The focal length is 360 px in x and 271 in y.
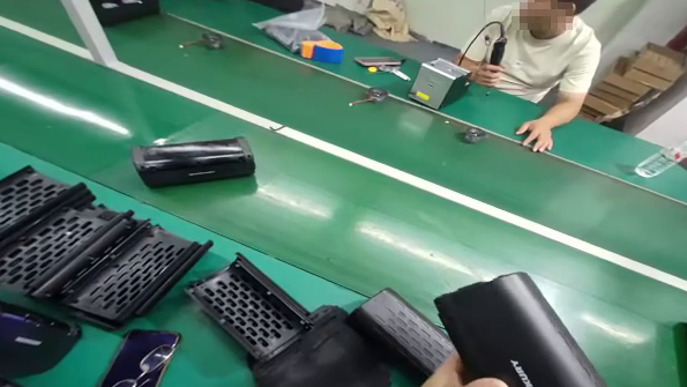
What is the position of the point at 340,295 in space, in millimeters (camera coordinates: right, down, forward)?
(-3, 259, 676)

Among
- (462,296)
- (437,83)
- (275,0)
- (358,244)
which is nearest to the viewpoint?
(462,296)

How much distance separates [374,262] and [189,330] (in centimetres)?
37.4

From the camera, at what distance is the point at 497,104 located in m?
1.37

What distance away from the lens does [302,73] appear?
4.283 ft

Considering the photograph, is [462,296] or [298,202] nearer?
[462,296]

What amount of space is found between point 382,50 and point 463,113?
2.173ft

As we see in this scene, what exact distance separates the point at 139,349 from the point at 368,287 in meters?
0.40

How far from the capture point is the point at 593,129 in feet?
4.25

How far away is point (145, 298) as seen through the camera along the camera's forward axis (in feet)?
1.91

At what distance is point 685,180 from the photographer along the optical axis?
1.18 m

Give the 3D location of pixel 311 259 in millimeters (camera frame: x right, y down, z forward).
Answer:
(-60, 181, 734)

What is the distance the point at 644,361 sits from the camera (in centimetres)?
66.0

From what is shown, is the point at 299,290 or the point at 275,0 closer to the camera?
the point at 299,290

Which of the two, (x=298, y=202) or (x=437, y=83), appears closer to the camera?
(x=298, y=202)

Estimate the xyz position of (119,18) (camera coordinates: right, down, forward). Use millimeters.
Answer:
(-745, -774, 1412)

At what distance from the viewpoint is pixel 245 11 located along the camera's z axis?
66.04 inches

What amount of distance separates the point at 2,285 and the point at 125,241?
18.5 centimetres

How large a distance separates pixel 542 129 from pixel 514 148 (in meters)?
0.15

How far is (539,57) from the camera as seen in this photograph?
4.342 feet

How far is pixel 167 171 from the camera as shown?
81.0cm

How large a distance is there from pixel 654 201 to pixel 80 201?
4.983 ft

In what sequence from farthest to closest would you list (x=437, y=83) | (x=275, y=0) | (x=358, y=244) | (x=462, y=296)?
(x=275, y=0), (x=437, y=83), (x=358, y=244), (x=462, y=296)
